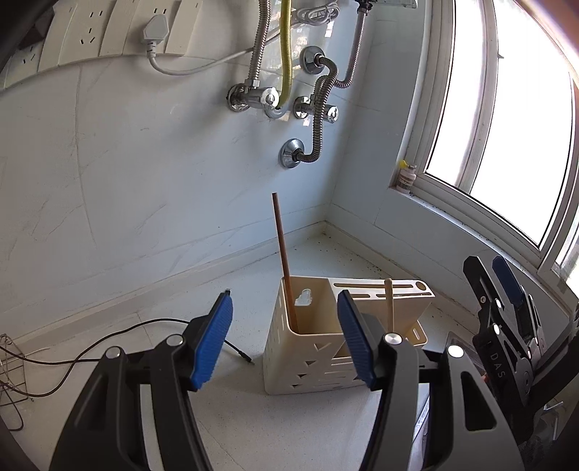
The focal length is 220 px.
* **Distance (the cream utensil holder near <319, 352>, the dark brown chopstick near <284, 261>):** 0.098 meters
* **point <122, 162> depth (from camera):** 0.212 meters
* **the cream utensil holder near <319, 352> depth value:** 0.195 meters
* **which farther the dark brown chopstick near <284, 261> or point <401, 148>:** point <401, 148>
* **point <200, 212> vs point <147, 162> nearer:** point <147, 162>
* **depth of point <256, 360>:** 0.308 meters
